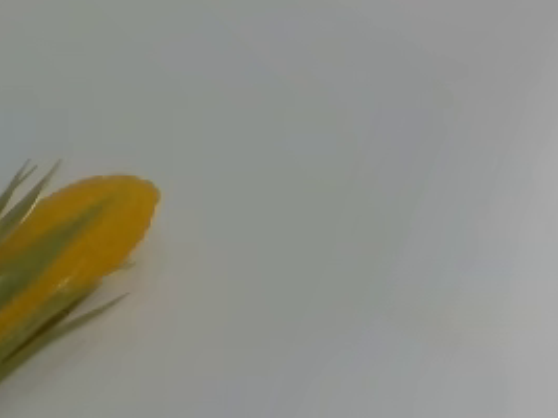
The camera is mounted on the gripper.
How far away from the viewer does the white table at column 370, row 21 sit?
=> ~584 mm
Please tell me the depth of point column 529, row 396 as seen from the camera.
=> ~459 mm
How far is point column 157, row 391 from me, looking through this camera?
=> ~448 mm
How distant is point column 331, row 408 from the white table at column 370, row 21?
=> ~207 mm
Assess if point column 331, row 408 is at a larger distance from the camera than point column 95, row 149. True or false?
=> false
